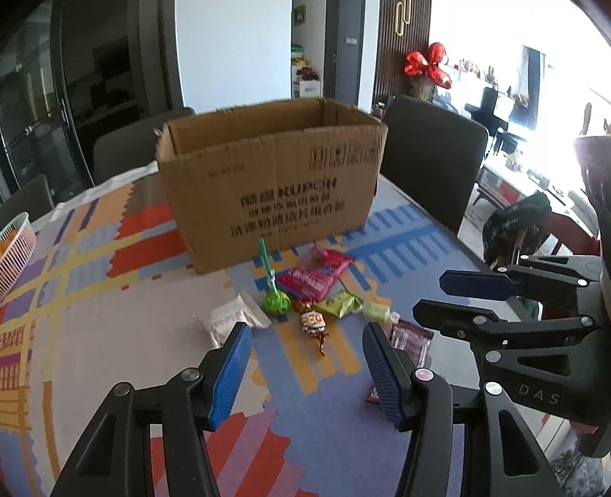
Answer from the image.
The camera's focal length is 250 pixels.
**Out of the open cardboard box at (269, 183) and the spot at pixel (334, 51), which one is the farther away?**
the spot at pixel (334, 51)

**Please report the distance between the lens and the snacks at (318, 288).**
roughly 24.8 cm

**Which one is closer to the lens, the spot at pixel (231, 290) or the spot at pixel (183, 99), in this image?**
the spot at pixel (231, 290)

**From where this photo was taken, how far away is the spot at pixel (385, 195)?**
roughly 40.7 cm

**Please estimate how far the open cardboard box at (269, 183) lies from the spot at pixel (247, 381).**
roughly 18.2 cm

